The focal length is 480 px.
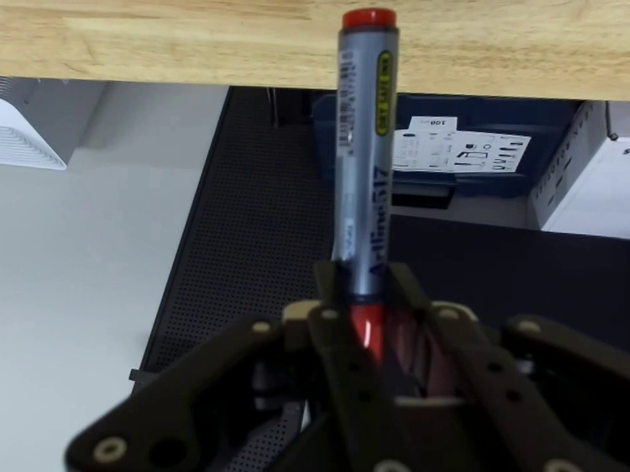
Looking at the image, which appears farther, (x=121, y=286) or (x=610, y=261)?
(x=121, y=286)

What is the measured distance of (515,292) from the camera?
0.822 meters

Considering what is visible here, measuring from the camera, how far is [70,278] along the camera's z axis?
0.990m

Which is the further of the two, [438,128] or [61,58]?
[438,128]

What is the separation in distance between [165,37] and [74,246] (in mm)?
770

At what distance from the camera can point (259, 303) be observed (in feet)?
3.008

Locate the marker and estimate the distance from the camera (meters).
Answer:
(368, 164), 0.151 meters

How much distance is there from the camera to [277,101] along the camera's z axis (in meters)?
0.881

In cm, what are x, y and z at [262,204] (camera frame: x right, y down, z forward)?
(-11.1, -6.5, 99.8)

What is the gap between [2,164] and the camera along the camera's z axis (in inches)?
44.22

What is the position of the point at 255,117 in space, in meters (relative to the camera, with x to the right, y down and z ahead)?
(-0.136, -0.270, 1.085)

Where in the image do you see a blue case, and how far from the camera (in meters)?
(544, 124), 0.737 meters

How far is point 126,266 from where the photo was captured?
0.990 metres

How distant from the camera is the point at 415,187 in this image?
36.88 inches

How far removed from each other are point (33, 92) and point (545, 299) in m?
1.001

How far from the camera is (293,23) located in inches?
14.19

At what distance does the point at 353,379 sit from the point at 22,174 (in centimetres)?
124.7

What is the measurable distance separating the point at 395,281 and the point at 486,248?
2.450 feet
